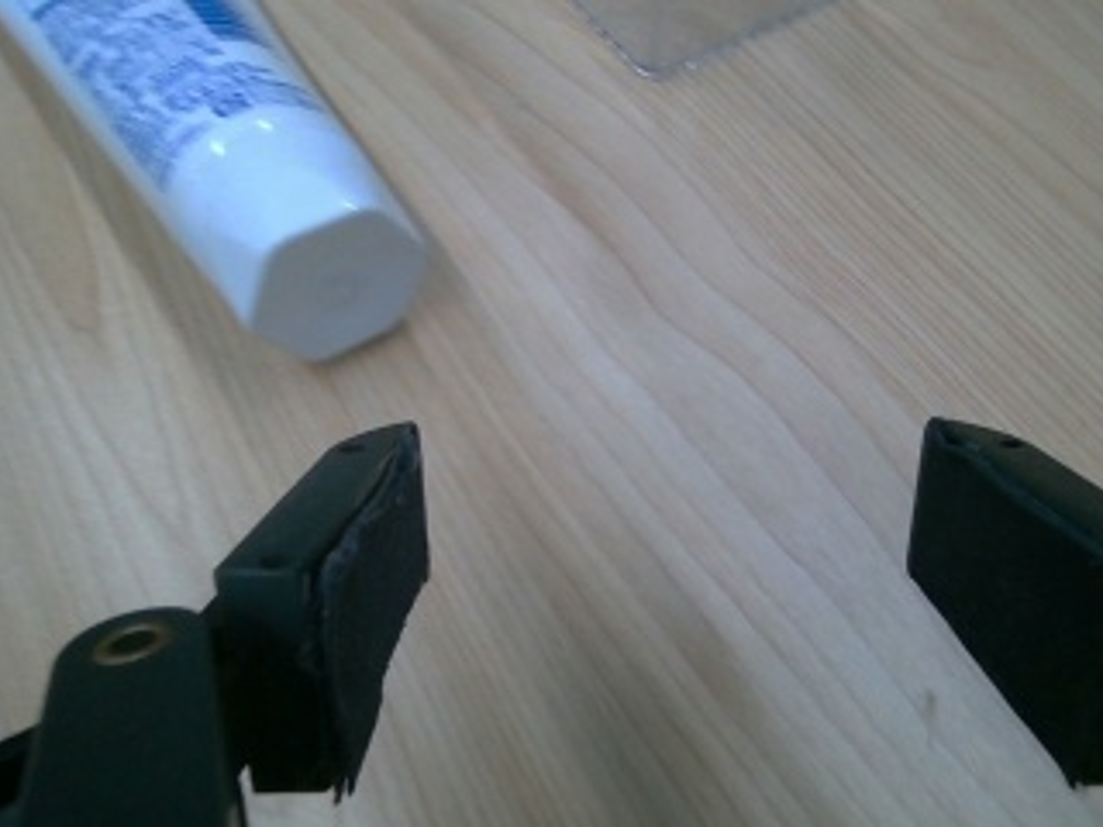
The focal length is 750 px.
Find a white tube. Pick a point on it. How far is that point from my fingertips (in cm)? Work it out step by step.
Where the fingertips would meet: pixel (664, 456), depth ~ 11.2 cm
White tube: pixel (174, 74), depth ~ 14.4 cm
Forward = object depth - fingertip depth = 14.4 - 11.2 = 3.2 cm
Right of the fingertips ~ -9.2 cm
Down from the fingertips ~ -7.2 cm
Total distance = sqrt(forward**2 + right**2 + down**2) = sqrt(3.2**2 + (-9.2)**2 + (-7.2)**2) = 12.1 cm
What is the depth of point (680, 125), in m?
0.192
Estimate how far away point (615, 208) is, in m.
0.180
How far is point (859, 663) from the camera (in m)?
0.141
